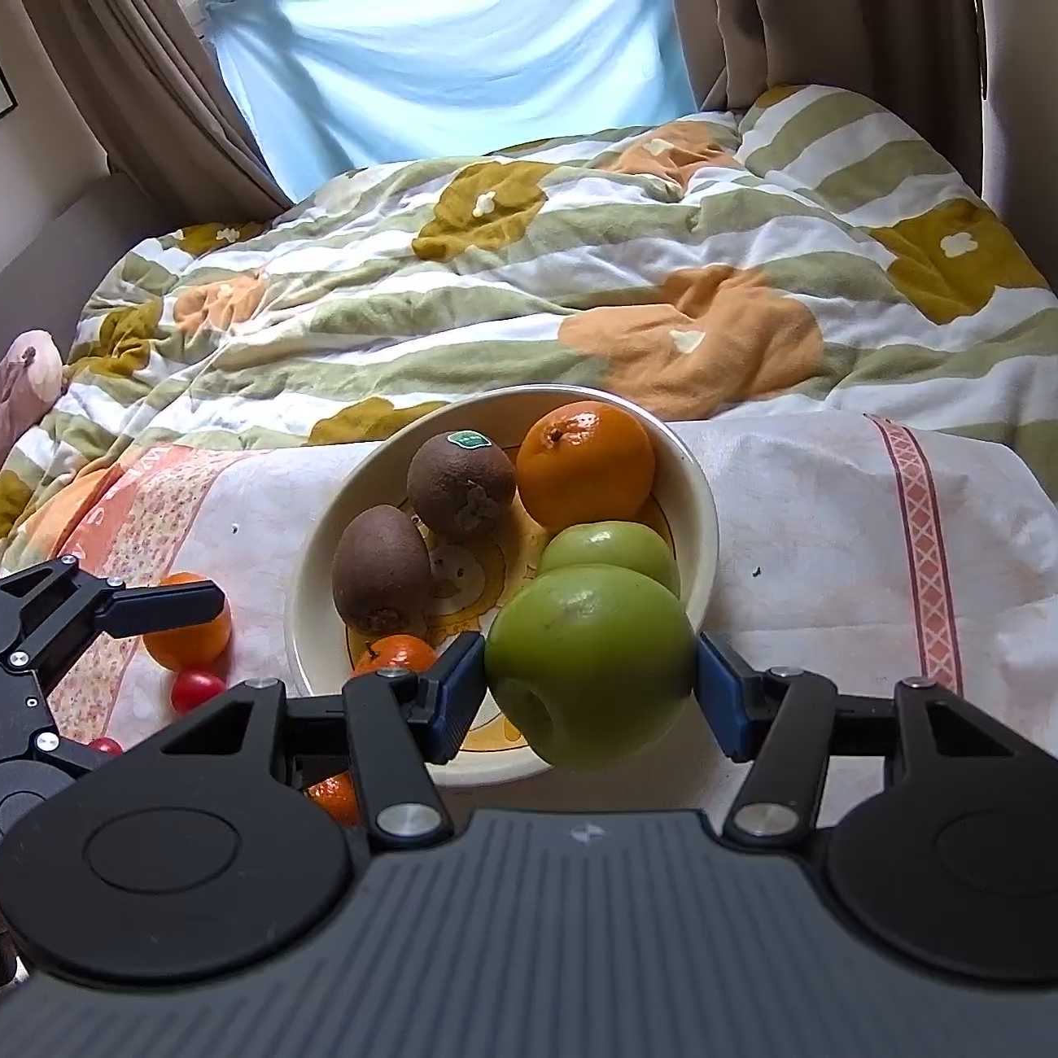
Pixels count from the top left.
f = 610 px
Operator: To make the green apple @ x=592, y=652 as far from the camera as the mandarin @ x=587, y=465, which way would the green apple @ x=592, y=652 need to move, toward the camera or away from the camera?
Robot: away from the camera
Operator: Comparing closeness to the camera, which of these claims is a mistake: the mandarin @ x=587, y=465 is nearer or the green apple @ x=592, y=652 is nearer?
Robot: the mandarin is nearer
